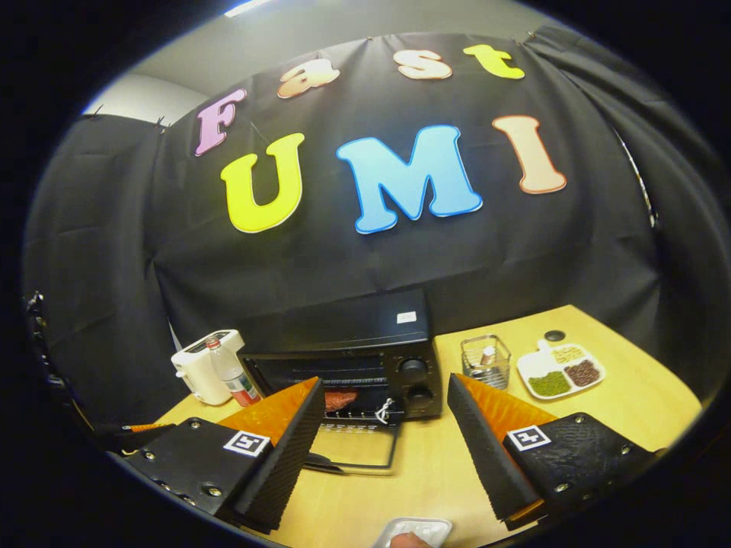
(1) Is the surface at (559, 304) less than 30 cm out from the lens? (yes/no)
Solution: No.
